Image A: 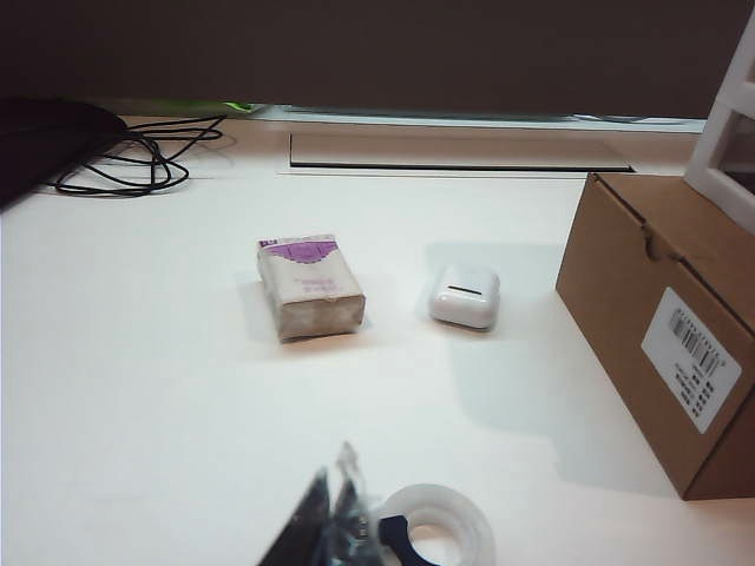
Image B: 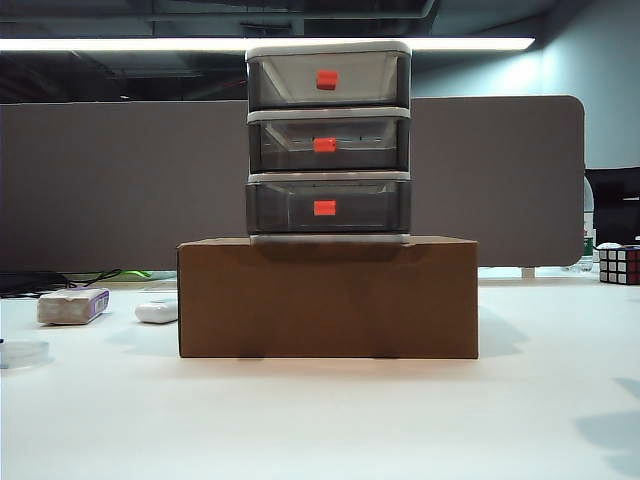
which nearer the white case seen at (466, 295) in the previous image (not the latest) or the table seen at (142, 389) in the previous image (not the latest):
the table
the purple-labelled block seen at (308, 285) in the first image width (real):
5.6 centimetres
